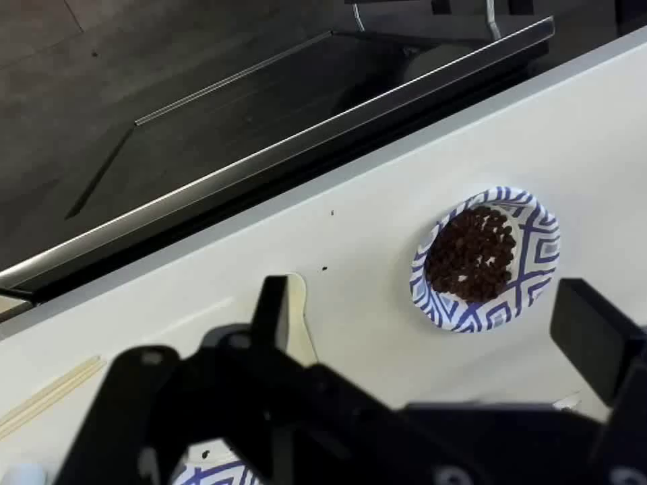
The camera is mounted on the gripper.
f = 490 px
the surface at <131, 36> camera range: 1222 millimetres.
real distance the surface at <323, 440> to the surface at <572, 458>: 42 millimetres.
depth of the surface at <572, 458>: 82 millimetres.
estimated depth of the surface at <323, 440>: 83 millimetres.
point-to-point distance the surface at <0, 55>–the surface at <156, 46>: 359 millimetres.
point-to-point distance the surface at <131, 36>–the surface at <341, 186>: 1035 millimetres.
